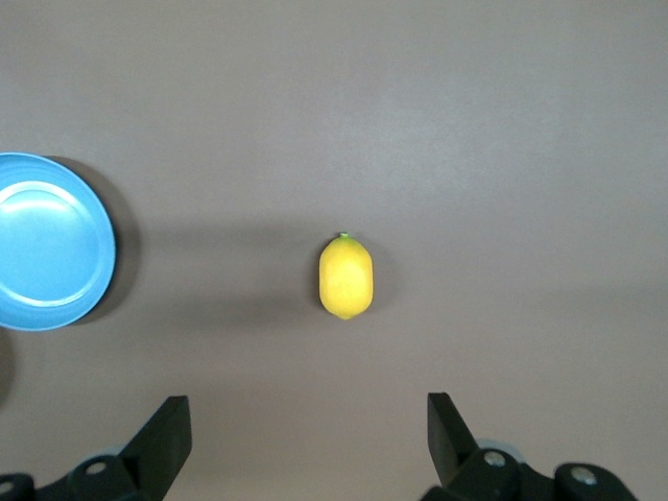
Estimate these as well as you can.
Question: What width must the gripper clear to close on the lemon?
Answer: 5.6 centimetres

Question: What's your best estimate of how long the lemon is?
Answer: 9.3 centimetres

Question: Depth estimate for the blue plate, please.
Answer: 45.4 centimetres

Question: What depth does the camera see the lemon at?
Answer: 40.5 centimetres

